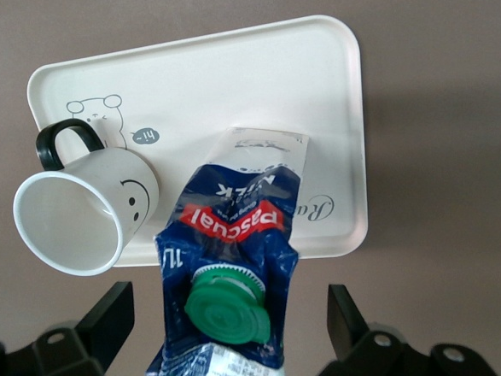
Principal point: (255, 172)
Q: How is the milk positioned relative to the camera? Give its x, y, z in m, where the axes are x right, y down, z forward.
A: -0.012, 0.032, 0.140
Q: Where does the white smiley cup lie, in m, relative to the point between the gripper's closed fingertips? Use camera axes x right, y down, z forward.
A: -0.161, -0.021, 0.172
